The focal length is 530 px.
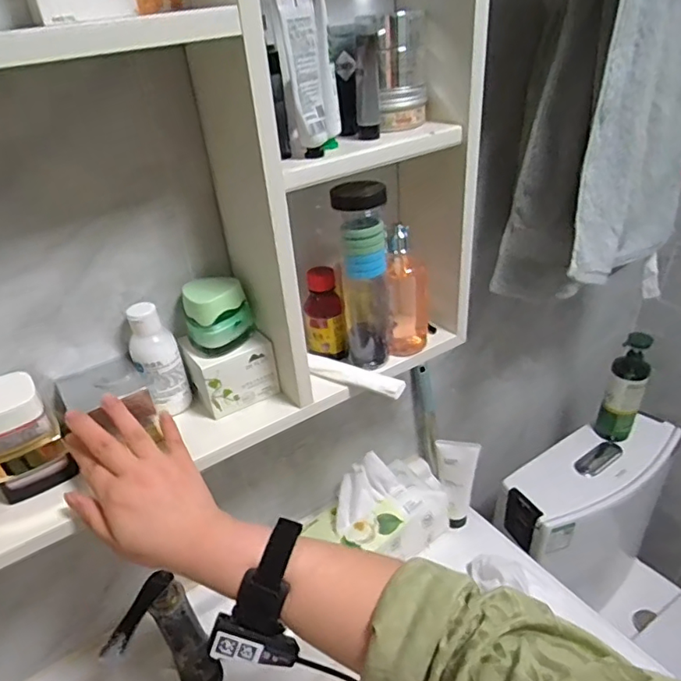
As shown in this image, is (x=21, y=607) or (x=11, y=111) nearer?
(x=11, y=111)

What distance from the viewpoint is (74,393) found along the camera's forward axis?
47.9 cm

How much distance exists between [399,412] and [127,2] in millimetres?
615

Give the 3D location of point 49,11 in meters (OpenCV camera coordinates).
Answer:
(-0.196, -0.218, 0.373)

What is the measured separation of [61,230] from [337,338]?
0.937 ft

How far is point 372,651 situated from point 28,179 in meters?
0.441

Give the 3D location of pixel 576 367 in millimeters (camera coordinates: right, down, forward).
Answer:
(457, 56, 1051)

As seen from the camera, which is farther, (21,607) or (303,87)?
(21,607)

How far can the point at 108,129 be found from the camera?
449mm

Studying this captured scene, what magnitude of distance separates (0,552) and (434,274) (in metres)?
0.511

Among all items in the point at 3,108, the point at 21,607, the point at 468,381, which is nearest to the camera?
the point at 3,108

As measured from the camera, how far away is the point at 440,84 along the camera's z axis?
1.741ft

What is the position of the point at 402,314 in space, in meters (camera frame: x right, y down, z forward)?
(0.070, -0.027, 0.624)

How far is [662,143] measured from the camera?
677 millimetres

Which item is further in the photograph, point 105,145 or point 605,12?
point 605,12

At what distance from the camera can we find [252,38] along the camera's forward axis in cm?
37.6

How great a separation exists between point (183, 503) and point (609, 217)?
527mm

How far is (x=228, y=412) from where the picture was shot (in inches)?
21.15

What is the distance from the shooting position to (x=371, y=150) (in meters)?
0.494

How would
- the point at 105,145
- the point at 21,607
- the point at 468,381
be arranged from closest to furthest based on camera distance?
the point at 105,145 → the point at 21,607 → the point at 468,381

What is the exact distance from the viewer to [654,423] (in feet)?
3.361

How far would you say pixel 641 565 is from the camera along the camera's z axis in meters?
1.194

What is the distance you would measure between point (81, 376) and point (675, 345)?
3.677 ft
